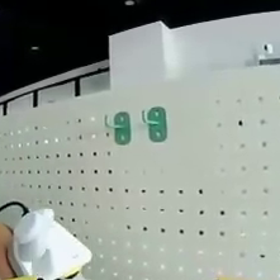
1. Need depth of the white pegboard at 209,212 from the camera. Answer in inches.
12.0 inches, roughly.
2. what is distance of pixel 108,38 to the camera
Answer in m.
About 3.250 meters from the camera.
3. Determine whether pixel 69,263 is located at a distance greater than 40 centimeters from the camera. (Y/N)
N.
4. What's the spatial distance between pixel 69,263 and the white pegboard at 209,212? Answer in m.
Around 0.172 meters, point to point.
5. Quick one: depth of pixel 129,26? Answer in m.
The camera is 3.068 meters from pixel 129,26.
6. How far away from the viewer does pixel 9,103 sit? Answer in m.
4.882 meters from the camera.
